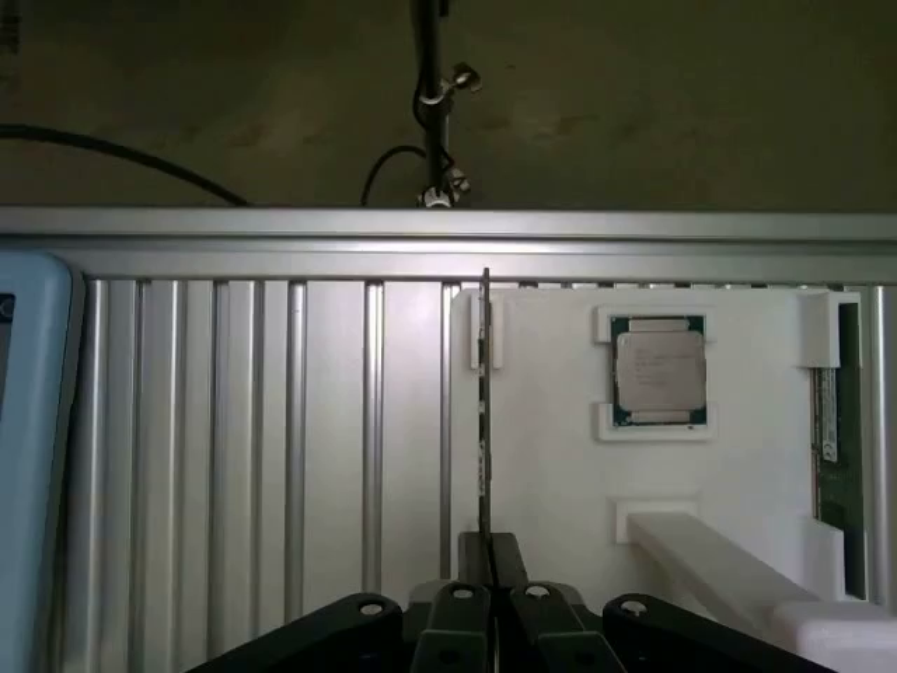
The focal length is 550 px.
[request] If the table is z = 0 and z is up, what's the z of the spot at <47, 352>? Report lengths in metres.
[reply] 0.033 m
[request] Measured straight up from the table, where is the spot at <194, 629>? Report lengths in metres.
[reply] 0.000 m
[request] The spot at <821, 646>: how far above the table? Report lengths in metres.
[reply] 0.140 m
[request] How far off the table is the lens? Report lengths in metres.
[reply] 0.279 m
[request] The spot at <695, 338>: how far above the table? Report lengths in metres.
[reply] 0.015 m
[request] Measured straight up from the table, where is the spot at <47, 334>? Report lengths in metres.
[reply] 0.033 m
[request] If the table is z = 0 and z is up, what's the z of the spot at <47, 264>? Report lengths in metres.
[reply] 0.033 m
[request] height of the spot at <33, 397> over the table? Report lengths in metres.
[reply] 0.034 m
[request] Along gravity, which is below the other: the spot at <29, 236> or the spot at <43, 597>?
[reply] The spot at <29, 236>
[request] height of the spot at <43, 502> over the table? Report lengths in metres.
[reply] 0.028 m
